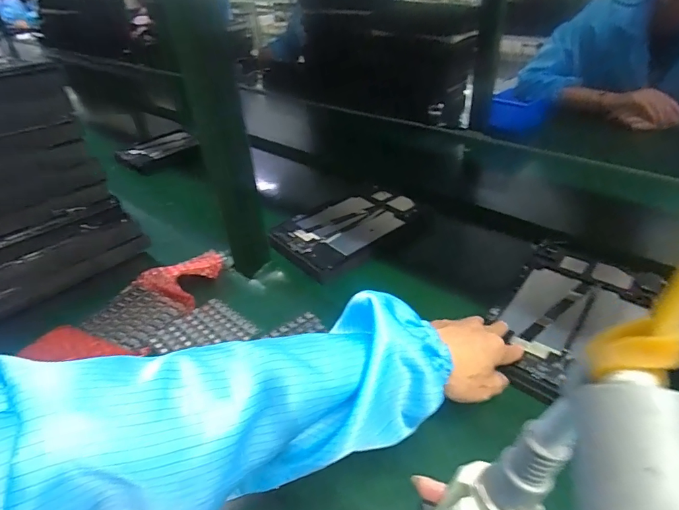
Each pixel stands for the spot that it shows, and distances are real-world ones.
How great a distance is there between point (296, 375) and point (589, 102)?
3.403 feet

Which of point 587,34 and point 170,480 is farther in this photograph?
point 587,34

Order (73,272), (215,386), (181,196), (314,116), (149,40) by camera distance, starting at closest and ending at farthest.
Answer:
(215,386) < (73,272) < (181,196) < (314,116) < (149,40)

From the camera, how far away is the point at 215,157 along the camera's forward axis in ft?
3.334

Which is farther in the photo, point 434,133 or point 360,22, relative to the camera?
point 360,22

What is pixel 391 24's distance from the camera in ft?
4.031

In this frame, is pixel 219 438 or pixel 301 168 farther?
pixel 301 168

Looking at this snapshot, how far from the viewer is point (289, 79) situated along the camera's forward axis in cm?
155.6

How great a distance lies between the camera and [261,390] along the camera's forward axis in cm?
24.8

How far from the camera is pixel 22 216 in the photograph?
1.607 feet

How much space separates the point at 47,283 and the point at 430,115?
88.1cm

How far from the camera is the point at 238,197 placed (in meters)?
1.006

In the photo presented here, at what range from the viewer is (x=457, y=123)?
105.2 centimetres

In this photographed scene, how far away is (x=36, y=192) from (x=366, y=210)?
1.494 feet

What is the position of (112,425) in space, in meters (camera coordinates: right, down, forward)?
(-0.108, 0.081, 0.196)

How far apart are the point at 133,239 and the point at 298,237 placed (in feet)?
0.764

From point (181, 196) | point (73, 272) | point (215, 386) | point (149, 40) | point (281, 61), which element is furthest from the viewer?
point (149, 40)

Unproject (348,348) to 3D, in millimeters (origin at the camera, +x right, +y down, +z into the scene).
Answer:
(7, 68, 300)

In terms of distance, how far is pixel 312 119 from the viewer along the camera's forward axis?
1200 mm

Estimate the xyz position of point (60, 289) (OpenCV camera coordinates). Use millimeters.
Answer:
(-355, 44, 526)

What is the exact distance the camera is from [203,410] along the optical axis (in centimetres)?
22.8

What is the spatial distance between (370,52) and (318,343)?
125.0cm

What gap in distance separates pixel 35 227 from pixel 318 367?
43.0 cm
